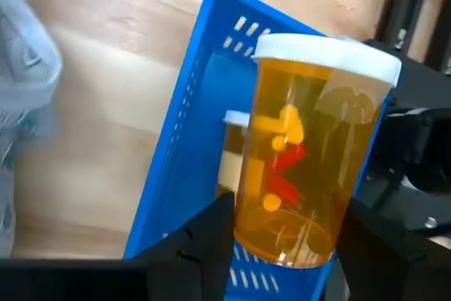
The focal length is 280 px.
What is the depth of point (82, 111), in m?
0.171
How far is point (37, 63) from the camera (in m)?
0.130
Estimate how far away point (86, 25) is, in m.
0.165
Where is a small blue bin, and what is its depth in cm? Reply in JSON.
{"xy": [184, 147], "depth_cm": 18.7}
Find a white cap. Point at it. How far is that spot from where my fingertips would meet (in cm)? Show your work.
Where the fingertips would meet: pixel (284, 203), depth ≈ 10.9 cm
White cap: pixel (326, 56), depth ≈ 7.1 cm
Forward = object depth - fingertip depth = 7.1 - 10.9 = -3.8 cm
Right of the fingertips ≈ 0.7 cm
Down from the fingertips ≈ -4.4 cm
Total distance = sqrt(forward^2 + right^2 + down^2) = sqrt((-3.8)^2 + 0.7^2 + (-4.4)^2) = 5.9 cm
